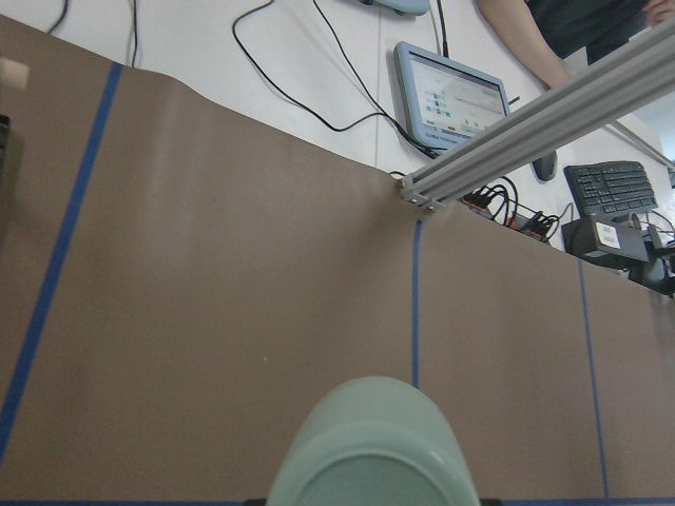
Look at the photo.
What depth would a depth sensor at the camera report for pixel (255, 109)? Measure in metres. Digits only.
0.703
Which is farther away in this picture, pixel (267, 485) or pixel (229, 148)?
pixel (229, 148)
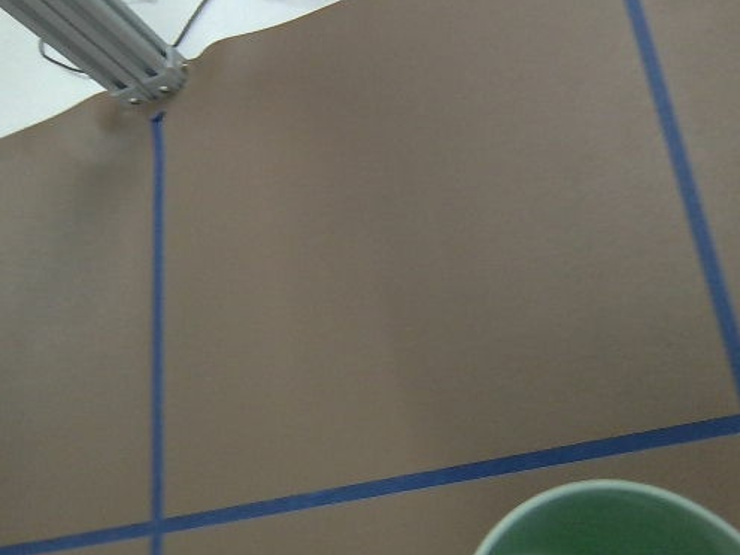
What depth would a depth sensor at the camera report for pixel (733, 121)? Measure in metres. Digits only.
0.441
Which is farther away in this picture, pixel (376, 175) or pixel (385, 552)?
pixel (376, 175)
